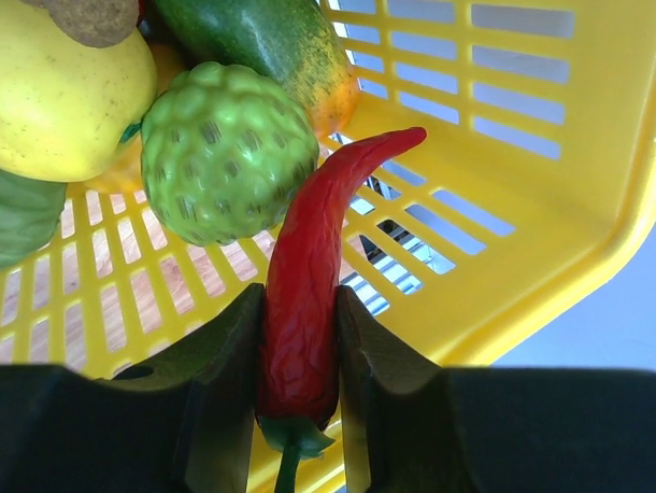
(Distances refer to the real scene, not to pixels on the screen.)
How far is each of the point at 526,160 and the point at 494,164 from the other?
0.054 ft

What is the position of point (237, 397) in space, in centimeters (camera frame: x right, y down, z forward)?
(-2.1, 3.4, 9.4)

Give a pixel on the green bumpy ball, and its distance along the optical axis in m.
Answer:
[225,153], 0.153 m

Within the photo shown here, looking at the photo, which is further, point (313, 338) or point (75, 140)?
point (75, 140)

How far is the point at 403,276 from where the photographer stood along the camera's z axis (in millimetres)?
167

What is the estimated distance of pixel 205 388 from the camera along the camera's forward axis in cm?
6.8

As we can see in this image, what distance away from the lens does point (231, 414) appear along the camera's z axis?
89 mm

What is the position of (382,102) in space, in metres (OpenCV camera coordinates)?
(0.031, -0.082, 0.238)

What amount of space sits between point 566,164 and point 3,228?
0.795ft

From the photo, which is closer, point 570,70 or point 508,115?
point 570,70

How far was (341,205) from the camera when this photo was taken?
6.06 inches

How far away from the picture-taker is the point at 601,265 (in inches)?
6.07

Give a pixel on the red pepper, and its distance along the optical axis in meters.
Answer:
[313, 255], 0.132 meters

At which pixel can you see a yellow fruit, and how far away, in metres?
[53, 83], 0.131 metres

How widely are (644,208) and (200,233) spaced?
164 mm

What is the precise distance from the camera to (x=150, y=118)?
0.17 m

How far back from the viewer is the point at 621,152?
5.59 inches

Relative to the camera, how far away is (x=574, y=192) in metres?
0.16

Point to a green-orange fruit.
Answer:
[257,28]

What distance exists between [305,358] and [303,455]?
0.080 feet

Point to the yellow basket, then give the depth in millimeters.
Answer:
(537, 200), 177 millimeters

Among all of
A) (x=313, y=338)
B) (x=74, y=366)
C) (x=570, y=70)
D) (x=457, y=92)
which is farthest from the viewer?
(x=457, y=92)
